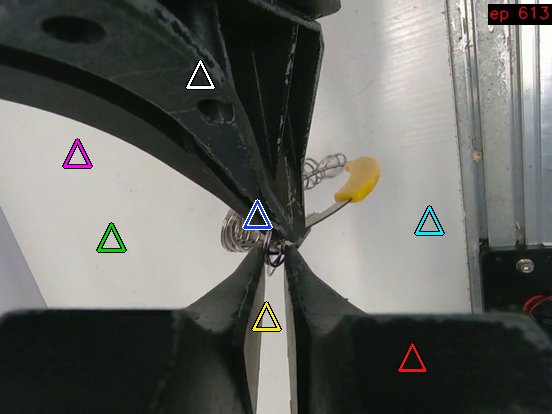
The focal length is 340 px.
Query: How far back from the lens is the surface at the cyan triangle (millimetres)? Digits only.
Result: 331
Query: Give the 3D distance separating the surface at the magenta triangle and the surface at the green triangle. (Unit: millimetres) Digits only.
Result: 129
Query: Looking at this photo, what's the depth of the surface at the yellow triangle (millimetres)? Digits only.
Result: 448
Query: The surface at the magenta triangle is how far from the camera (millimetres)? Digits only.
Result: 471
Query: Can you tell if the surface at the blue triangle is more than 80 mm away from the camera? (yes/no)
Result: Yes.
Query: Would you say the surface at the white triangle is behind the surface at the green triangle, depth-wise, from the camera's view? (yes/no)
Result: No.
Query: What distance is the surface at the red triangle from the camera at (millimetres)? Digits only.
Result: 31
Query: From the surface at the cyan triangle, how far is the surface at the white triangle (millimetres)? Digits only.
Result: 317
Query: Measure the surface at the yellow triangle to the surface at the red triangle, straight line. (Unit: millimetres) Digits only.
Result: 436
